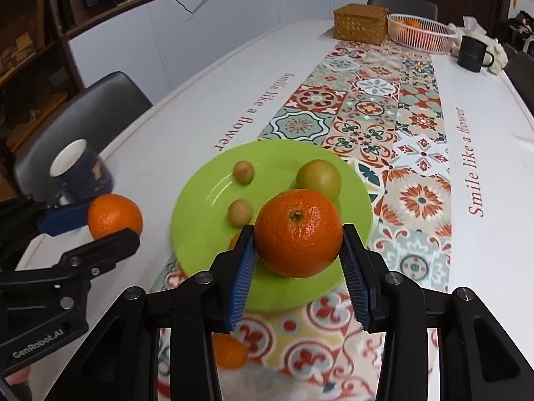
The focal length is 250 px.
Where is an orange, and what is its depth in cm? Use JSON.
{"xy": [298, 227], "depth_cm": 9.8}
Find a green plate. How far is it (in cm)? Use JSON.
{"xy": [201, 231], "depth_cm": 25.0}
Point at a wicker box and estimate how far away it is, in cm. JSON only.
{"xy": [358, 22], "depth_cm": 65.7}
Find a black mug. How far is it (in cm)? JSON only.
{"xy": [473, 52], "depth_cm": 54.1}
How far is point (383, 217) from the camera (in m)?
0.265
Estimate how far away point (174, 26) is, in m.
0.924
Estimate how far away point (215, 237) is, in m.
0.249
